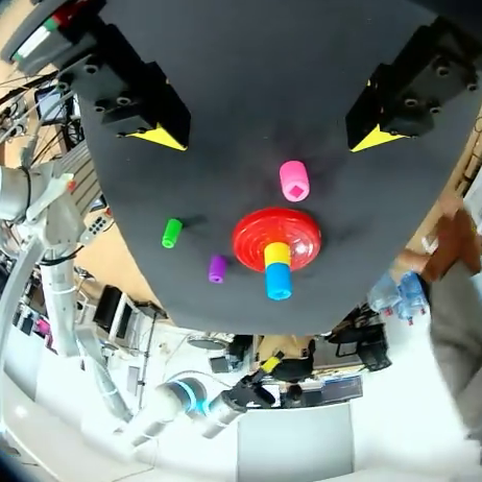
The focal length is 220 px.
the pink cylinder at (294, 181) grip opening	3.9 cm
